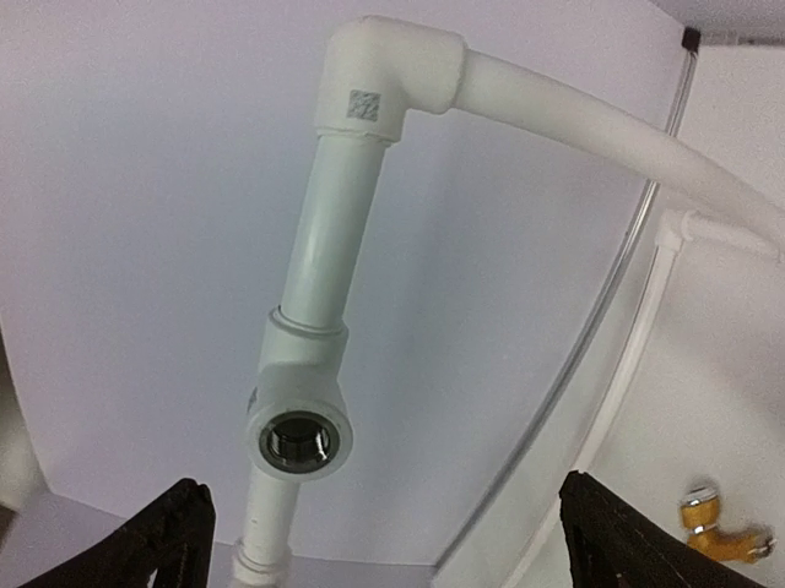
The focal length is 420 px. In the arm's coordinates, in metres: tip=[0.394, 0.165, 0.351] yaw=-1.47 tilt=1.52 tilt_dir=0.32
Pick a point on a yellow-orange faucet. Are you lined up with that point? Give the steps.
Yellow-orange faucet: at (713, 542)
Going straight down, the gripper lands: right of the image
Gap right in the image: about -0.165 m
Gap up in the image: about 0.016 m
Image right, in the arm's axes = (cos(yaw), sin(yaw)) = (cos(-1.47), sin(-1.47)) = (0.101, -0.995)
Image up, in the arm's axes = (-sin(yaw), cos(yaw)) = (0.995, 0.101)
Move = gap right * image right + gap up * image up = -0.165 * (0.101, -0.995) + 0.016 * (0.995, 0.101) = (-0.001, 0.166) m
New position = tip + move = (0.394, 0.165) + (-0.001, 0.166) = (0.393, 0.331) m
Length of the move = sqrt((-0.001)^2 + 0.166^2) = 0.166 m
Lined up (within 0.02 m)? 0.166 >= 0.02, so no
